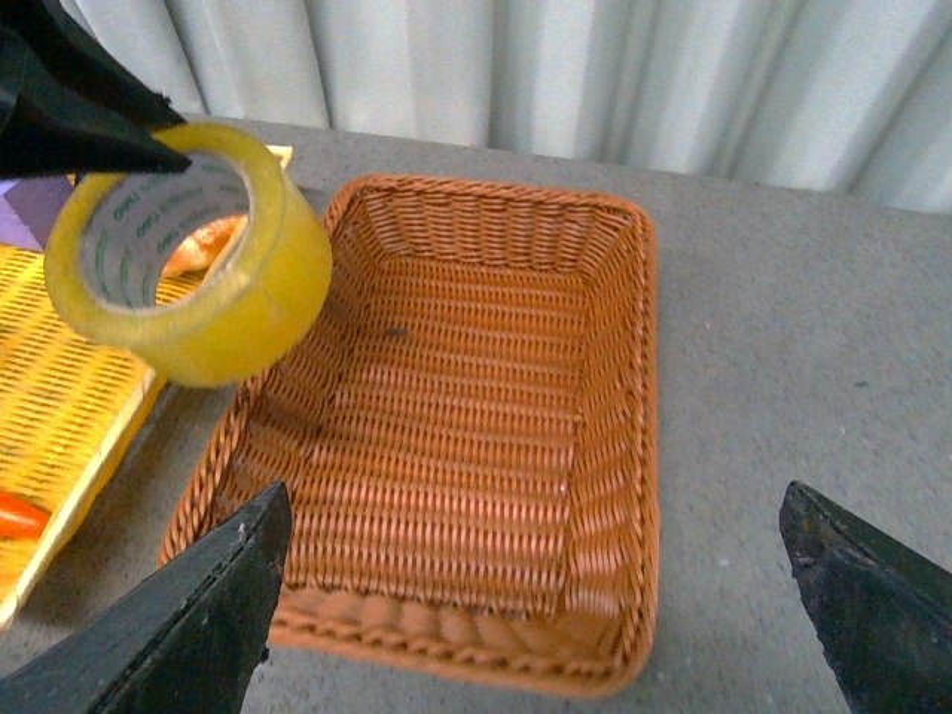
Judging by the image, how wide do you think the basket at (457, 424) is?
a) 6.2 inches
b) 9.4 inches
b) 9.4 inches
